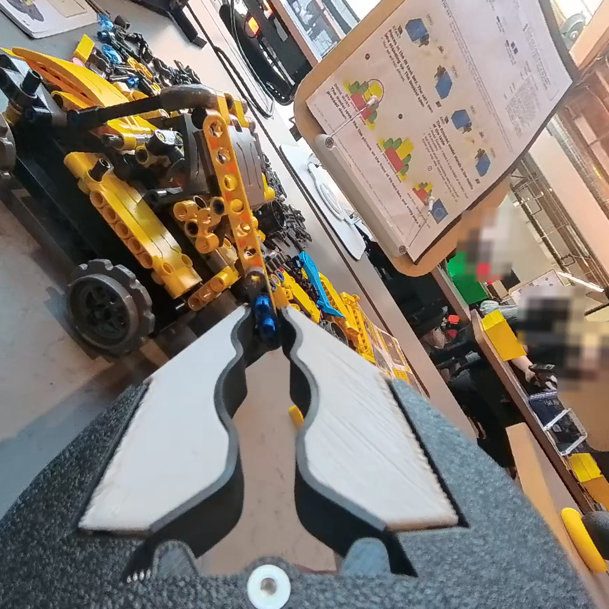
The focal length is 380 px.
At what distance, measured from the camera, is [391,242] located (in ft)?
1.952

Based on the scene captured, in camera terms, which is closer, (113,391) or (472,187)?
(113,391)

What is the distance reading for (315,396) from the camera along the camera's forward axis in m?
0.091

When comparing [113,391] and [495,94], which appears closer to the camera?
[113,391]

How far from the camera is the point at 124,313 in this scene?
14.5 centimetres

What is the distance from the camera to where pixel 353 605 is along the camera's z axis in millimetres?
46

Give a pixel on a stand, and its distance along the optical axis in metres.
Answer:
(434,94), 0.586 metres

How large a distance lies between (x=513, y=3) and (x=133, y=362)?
0.770m

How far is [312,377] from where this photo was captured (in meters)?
0.098

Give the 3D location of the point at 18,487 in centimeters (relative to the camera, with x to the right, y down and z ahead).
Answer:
(-9.2, 5.9, 10.6)

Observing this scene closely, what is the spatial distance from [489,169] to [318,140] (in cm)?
29.2

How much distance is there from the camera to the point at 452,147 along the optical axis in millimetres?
615

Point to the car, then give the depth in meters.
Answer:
[95,172], 0.156 meters

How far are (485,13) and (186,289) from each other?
0.670m

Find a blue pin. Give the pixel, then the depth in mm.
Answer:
[263,318], 131 mm

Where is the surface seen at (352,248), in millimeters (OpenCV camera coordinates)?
(77, -89, 675)

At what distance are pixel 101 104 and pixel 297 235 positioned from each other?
11.58 inches

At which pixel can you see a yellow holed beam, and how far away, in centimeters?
(233, 186), 12.9 centimeters

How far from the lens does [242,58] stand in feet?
2.475

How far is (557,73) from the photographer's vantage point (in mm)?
715
